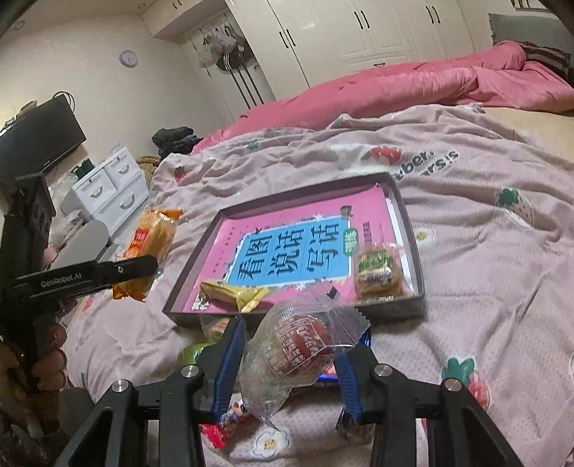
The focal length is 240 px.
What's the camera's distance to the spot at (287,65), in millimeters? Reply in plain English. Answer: The spot at (287,65) appears at a camera distance of 2130 millimeters.
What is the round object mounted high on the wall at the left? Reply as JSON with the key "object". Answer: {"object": "clock"}
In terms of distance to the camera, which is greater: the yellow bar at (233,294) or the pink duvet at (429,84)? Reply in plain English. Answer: Between the pink duvet at (429,84) and the yellow bar at (233,294), the one that lies farther from the camera is the pink duvet.
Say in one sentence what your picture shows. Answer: An open box with a pink and blue inside sits on a patterned bed sheet, with several wrapped snacks in and around it and black grippers in view.
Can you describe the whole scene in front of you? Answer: You are looking over a bed covered with a pale, strawberry-patterned sheet, with a pink cover bunched up at the back. A shallow open box and several packaged snacks are on the bed, and one gripper at the left is holding an orange packet. Behind the bed are white cupboards, a white set of drawers and a dark screen.
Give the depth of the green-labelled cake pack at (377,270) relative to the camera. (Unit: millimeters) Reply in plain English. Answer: The green-labelled cake pack at (377,270) sits 205 millimeters from the camera.
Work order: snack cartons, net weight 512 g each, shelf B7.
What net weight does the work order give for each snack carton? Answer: The work order gives a net weight of 512 g for each carton.
